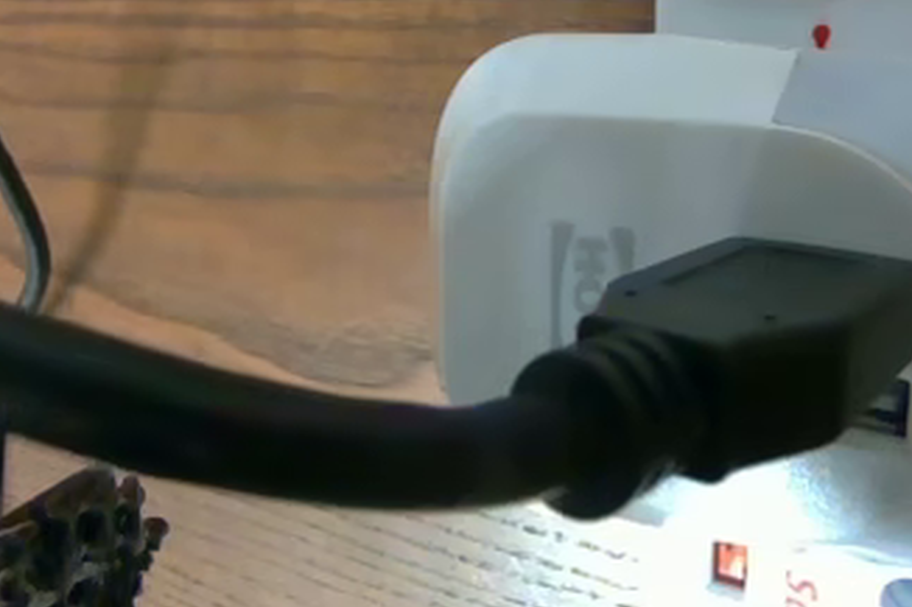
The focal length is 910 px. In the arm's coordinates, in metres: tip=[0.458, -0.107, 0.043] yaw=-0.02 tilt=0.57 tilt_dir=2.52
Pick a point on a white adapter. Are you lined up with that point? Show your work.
White adapter: at (633, 146)
Spot straight below the gripper: (718, 373)
Gap right in the picture ≈ 0.010 m, ignoring height (the point only appears left of the landing spot because of the viewpoint)
Gap up in the picture ≈ 0.040 m
Picture right, in the arm's axes = (cos(yaw), sin(yaw)) = (cos(-0.02), sin(-0.02)) = (1.000, -0.020)
Picture up, in the arm's axes = (-sin(yaw), cos(yaw)) = (0.020, 1.000)
Move = gap right × picture right + gap up × picture up = 0.010 × (1.000, -0.020) + 0.040 × (0.020, 1.000) = (0.011, 0.040) m
Target = tip + move = (0.458, -0.107) + (0.011, 0.040) = (0.469, -0.067) m
Length of the move = √(0.011² + 0.040²) = 0.041 m
Lined up (within 0.02 m)? 0.041 ≥ 0.02, so no
